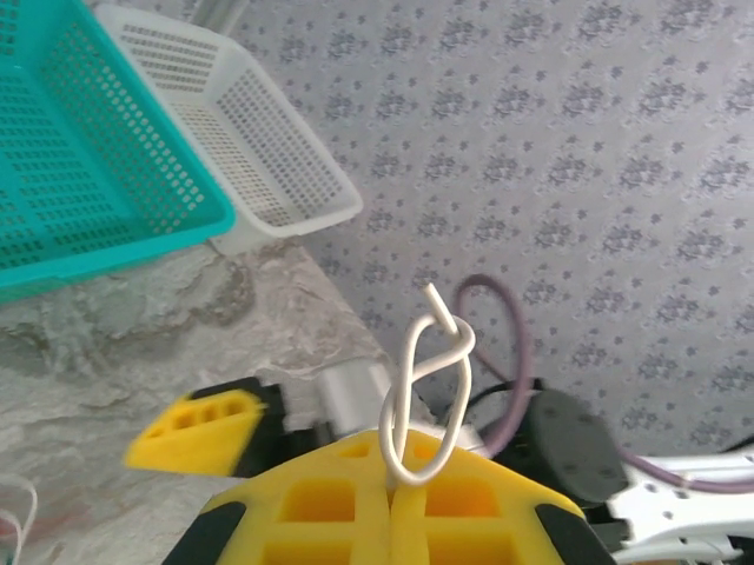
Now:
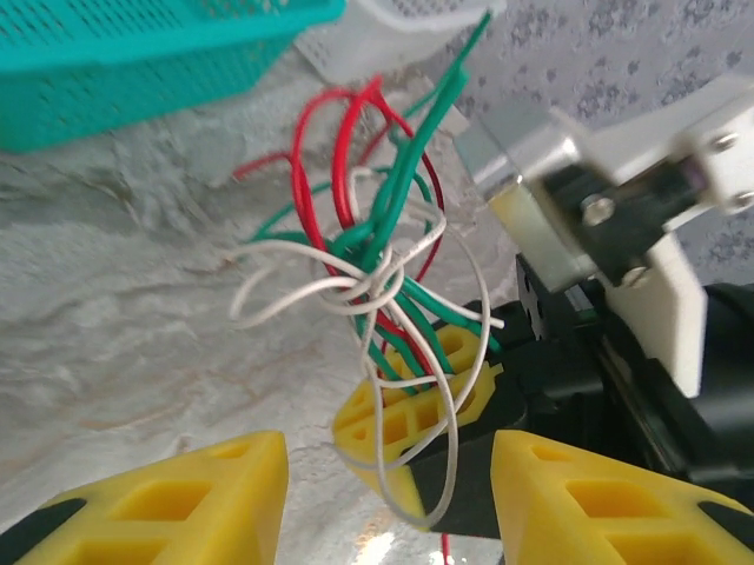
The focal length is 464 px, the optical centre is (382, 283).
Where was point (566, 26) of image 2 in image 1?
[403, 227]
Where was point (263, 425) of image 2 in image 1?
[126, 532]
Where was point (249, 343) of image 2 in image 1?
[125, 465]
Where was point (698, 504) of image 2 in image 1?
on the gripper
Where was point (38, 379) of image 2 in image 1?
out of view
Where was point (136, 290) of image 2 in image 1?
[40, 422]
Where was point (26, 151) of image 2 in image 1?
out of view
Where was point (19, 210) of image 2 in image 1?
out of view
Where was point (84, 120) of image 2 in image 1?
[24, 292]
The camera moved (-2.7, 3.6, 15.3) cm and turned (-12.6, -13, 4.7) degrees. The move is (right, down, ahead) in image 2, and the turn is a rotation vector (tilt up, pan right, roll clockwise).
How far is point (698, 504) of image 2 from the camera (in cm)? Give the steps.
Match in image 1: it moves with the camera, so can't triangulate
Depth ≈ 6.2 cm
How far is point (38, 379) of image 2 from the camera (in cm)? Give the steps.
Match in image 1: out of view, so can't triangulate
Depth ≈ 22.8 cm
